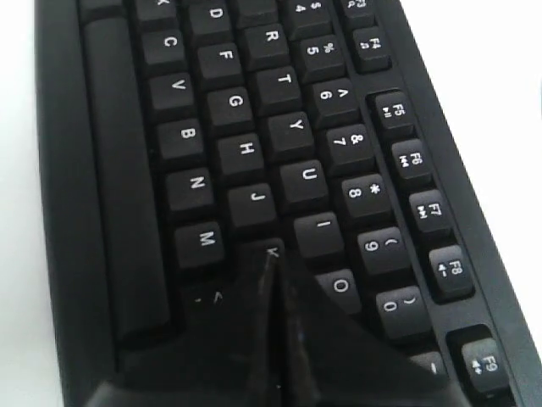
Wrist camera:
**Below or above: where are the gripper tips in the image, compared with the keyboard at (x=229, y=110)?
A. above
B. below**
B.

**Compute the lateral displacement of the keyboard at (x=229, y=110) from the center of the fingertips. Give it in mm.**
Left 15 millimeters.

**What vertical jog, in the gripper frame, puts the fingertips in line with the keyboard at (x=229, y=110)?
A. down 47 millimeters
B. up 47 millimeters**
B.

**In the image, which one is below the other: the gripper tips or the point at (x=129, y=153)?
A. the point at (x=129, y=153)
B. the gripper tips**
B.

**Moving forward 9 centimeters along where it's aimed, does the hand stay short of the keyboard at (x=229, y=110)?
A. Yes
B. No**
B.

